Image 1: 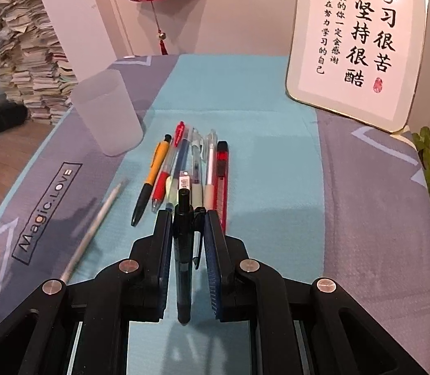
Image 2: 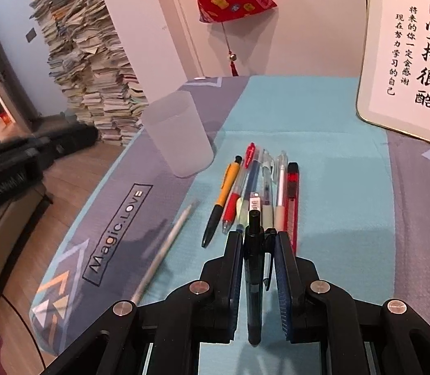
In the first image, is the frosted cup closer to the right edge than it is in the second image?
no
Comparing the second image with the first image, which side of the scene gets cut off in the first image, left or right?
left
